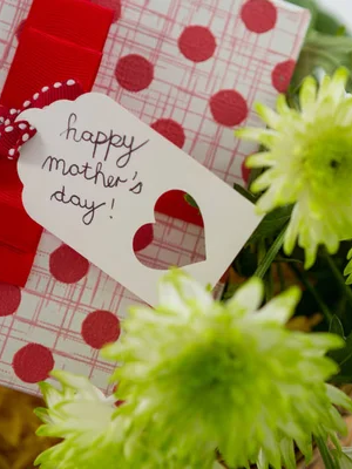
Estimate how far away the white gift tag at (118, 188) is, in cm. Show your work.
Edge pixels: (17, 116), (226, 270)
Actual size ~ 9.9 cm
Apparent size = sqrt((226 - 17)**2 + (270 - 116)**2) = 260 px
Focal length ~ 1250 px
Depth = focal length * actual size / apparent size = 1250 * 9.9 / 260 = 47.6 cm
